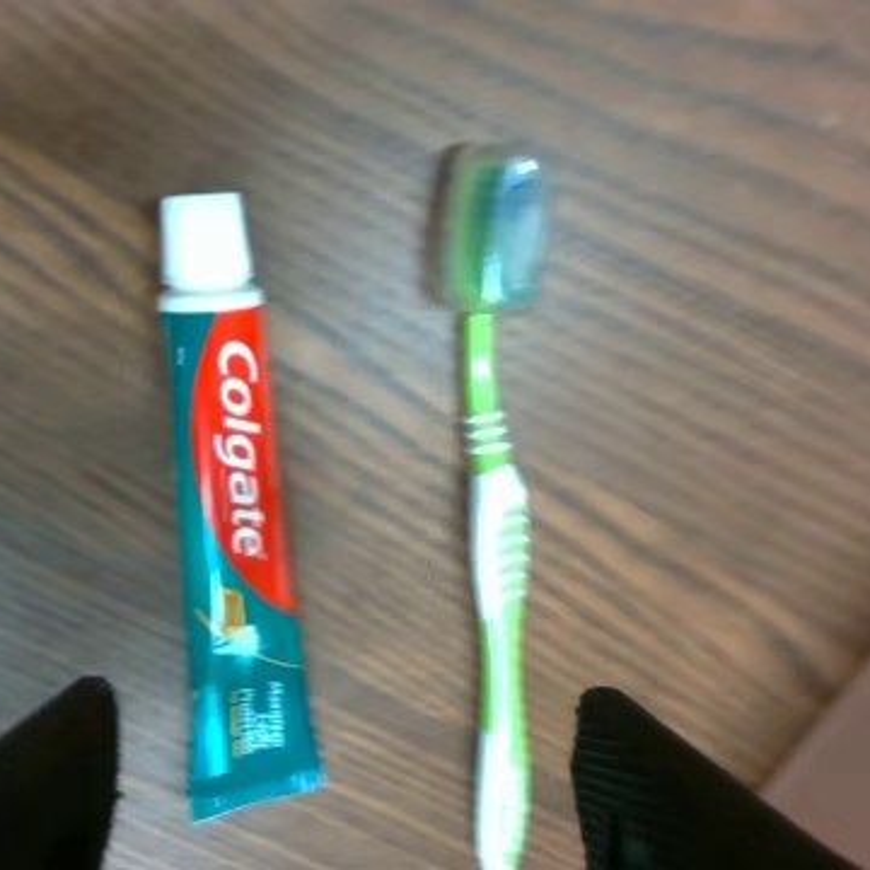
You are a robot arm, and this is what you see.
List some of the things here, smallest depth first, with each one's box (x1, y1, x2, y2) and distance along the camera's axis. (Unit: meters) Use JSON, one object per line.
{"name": "green toothbrush", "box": [440, 145, 546, 870], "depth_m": 0.163}
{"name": "Colgate toothpaste tube", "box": [160, 193, 326, 819], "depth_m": 0.165}

